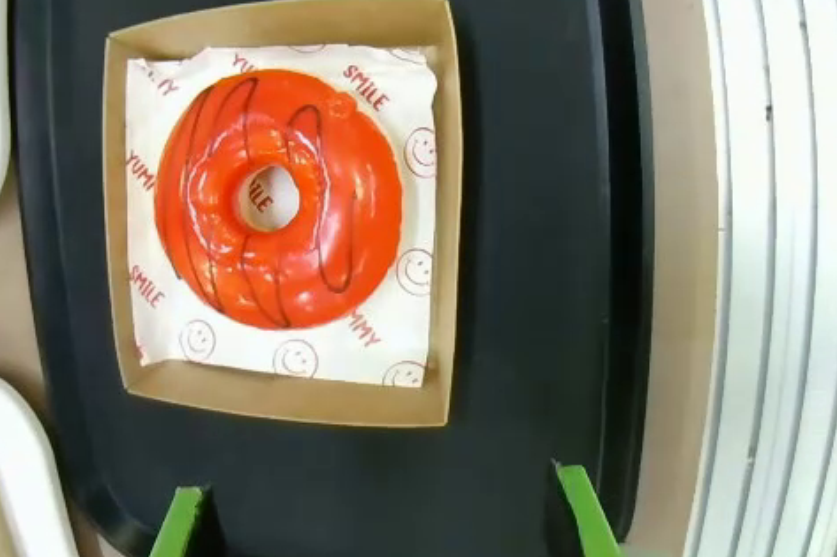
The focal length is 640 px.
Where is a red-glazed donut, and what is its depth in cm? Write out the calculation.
Location: (298, 276)
Opposite edges: (278, 71), (278, 328)
Span in pixels = 328 - 71 = 257 px
Real span ≈ 9.3 cm
Distance from the camera = focal length × real span / span in pixels = 640 × 9.3 / 257 = 23.2 cm
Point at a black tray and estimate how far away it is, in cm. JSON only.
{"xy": [404, 520], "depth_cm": 26.7}
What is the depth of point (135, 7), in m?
0.26
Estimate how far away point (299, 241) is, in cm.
22.0
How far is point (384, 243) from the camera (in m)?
0.22
